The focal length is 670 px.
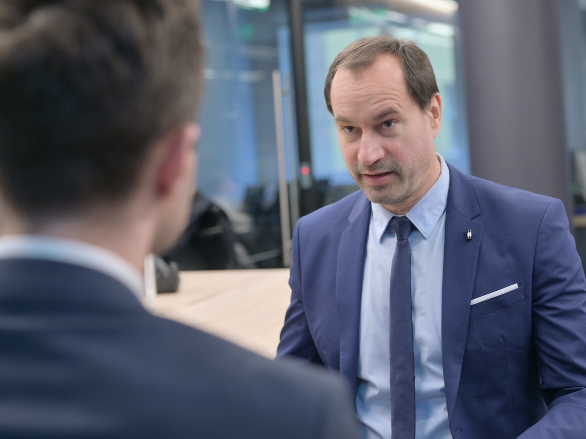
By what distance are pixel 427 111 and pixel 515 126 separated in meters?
2.07

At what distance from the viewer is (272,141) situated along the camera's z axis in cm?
496

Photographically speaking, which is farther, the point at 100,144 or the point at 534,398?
the point at 534,398

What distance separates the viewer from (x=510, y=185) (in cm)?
351

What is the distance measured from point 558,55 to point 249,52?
7.52 ft

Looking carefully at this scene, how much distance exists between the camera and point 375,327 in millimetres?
1459

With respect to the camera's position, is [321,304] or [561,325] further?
[321,304]

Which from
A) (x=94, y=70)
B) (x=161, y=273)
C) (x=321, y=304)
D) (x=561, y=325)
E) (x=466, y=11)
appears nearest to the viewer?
(x=94, y=70)

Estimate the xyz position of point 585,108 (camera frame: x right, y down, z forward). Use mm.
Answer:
(1896, -719, 4325)

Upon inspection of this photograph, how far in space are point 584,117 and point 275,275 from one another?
249 cm

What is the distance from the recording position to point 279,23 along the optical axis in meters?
4.90

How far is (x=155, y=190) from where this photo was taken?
564 millimetres

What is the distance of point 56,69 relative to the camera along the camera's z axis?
50 cm

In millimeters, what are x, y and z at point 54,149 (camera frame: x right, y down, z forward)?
(-183, -54, 521)

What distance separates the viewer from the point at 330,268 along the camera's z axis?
156 centimetres

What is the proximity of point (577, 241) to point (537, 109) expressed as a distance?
130 cm

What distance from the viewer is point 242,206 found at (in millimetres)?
5003

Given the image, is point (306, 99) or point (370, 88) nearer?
point (370, 88)

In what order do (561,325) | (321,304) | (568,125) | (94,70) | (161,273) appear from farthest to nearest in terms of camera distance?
(568,125), (161,273), (321,304), (561,325), (94,70)

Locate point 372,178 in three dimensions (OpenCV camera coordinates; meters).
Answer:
(0.18, -0.09, 1.49)

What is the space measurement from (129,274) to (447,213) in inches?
41.4

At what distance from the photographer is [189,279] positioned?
3161 mm

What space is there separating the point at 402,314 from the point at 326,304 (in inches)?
7.9
